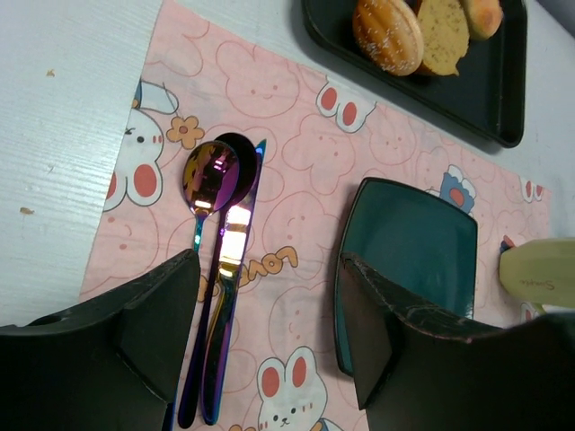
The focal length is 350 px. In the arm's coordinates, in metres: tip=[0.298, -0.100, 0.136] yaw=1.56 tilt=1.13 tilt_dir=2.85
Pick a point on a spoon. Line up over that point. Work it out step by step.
Spoon: pixel (212, 170)
Spot straight below the gripper: (187, 265)
Gap right in the picture ≈ 0.004 m
Gap up in the picture ≈ 0.063 m
Picture right, in the arm's axes = (cos(yaw), sin(yaw)) = (cos(1.56), sin(1.56)) = (0.011, 1.000)
Picture up, in the arm's axes = (-sin(yaw), cos(yaw)) = (-1.000, 0.011)
Move = gap right × picture right + gap up × picture up = 0.004 × (0.011, 1.000) + 0.063 × (-1.000, 0.011) = (-0.063, 0.005) m
Goal = tip + move = (0.298, -0.100) + (-0.063, 0.005) = (0.235, -0.095) m
Length of the move = √((-0.063)² + 0.005²) = 0.063 m
Already lined up (within 0.02 m)? 0.063 ≥ 0.02, so no
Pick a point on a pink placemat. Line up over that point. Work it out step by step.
Pink placemat: pixel (210, 84)
Spot straight below the gripper: (187, 265)
Gap right in the picture ≈ 0.009 m
Gap up in the picture ≈ 0.139 m
Picture right, in the arm's axes = (cos(yaw), sin(yaw)) = (cos(1.56), sin(1.56)) = (0.011, 1.000)
Picture up, in the arm's axes = (-sin(yaw), cos(yaw)) = (-1.000, 0.011)
Move = gap right × picture right + gap up × picture up = 0.009 × (0.011, 1.000) + 0.139 × (-1.000, 0.011) = (-0.139, 0.011) m
Goal = tip + move = (0.298, -0.100) + (-0.139, 0.011) = (0.159, -0.089) m
Length of the move = √((-0.139)² + 0.011²) = 0.139 m
Already lined up (within 0.02 m)? 0.139 ≥ 0.02, so no
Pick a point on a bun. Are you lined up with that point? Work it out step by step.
Bun: pixel (388, 35)
Spot straight below the gripper: (187, 265)
Gap right in the picture ≈ 0.154 m
Gap up in the picture ≈ 0.207 m
Picture right, in the arm's axes = (cos(yaw), sin(yaw)) = (cos(1.56), sin(1.56)) = (0.011, 1.000)
Picture up, in the arm's axes = (-sin(yaw), cos(yaw)) = (-1.000, 0.011)
Move = gap right × picture right + gap up × picture up = 0.154 × (0.011, 1.000) + 0.207 × (-1.000, 0.011) = (-0.205, 0.156) m
Goal = tip + move = (0.298, -0.100) + (-0.205, 0.156) = (0.093, 0.056) m
Length of the move = √((-0.205)² + 0.156²) = 0.258 m
Lined up (within 0.02 m)? 0.258 ≥ 0.02, so no
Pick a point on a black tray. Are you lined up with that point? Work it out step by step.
Black tray: pixel (482, 99)
Spot straight below the gripper: (187, 265)
Gap right in the picture ≈ 0.365 m
Gap up in the picture ≈ 0.221 m
Picture right, in the arm's axes = (cos(yaw), sin(yaw)) = (cos(1.56), sin(1.56)) = (0.011, 1.000)
Picture up, in the arm's axes = (-sin(yaw), cos(yaw)) = (-1.000, 0.011)
Move = gap right × picture right + gap up × picture up = 0.365 × (0.011, 1.000) + 0.221 × (-1.000, 0.011) = (-0.217, 0.367) m
Goal = tip + move = (0.298, -0.100) + (-0.217, 0.367) = (0.081, 0.267) m
Length of the move = √((-0.217)² + 0.367²) = 0.426 m
Lined up (within 0.02 m)? 0.426 ≥ 0.02, so no
